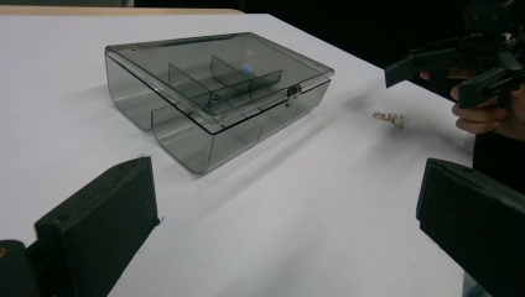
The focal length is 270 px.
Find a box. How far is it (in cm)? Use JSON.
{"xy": [211, 94], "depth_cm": 24.4}
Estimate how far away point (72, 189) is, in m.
0.165
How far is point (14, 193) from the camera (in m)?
0.154
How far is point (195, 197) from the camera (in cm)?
18.6
